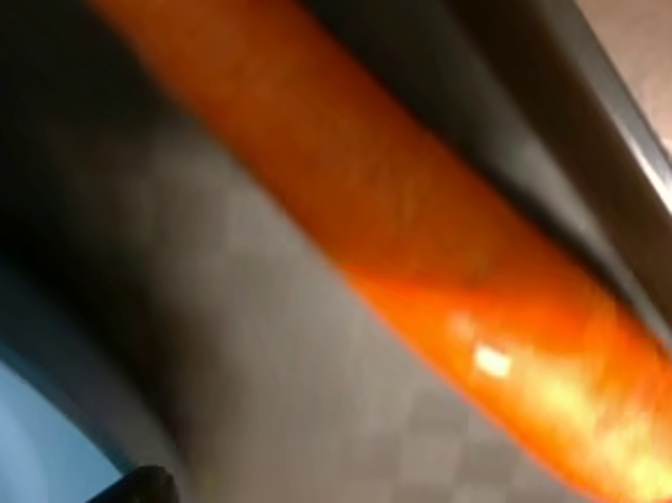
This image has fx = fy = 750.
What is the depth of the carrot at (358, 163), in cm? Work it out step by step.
Physical size ≈ 2.2 cm
Opposite edges: (299, 226), (406, 113)
Apparent size = √((406 − 299)² + (226 − 113)²) = 156 px
Depth = focal length × physical size ÷ apparent size = 750 × 2.2 ÷ 156 = 10.6 cm
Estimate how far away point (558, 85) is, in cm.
11.3
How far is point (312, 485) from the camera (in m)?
0.153
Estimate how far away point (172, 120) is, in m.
0.117
